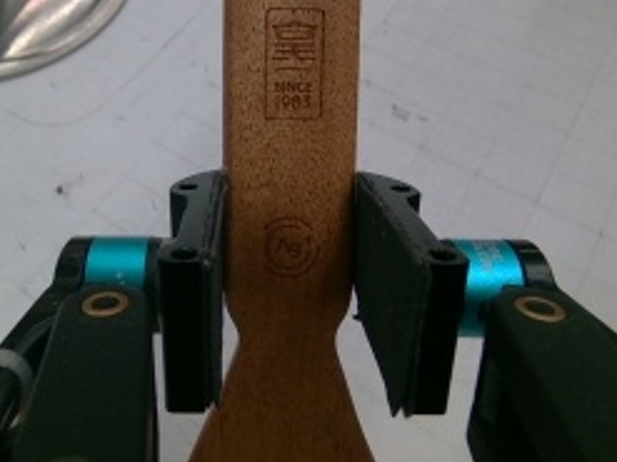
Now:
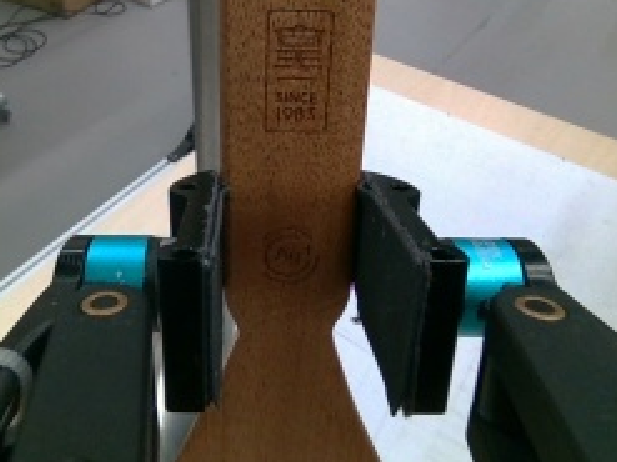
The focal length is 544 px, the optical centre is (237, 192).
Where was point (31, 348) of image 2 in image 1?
on the gripper
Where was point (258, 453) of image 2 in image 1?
moved
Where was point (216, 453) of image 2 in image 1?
moved
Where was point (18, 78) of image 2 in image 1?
out of view
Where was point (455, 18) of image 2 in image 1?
out of view
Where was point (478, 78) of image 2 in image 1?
out of view
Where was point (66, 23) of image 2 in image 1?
out of view
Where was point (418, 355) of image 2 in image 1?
on the gripper
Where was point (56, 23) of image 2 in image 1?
out of view
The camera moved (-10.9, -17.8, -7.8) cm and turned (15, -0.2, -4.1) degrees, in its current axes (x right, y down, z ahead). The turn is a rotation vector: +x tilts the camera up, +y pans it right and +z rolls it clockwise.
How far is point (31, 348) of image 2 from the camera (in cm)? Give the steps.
Same point in image 1: it moves with the camera, so can't triangulate
Estimated depth ≈ 7.0 cm
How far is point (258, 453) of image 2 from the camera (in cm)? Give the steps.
Same point in image 1: it moved, so can't triangulate
Estimated depth ≈ 9.4 cm
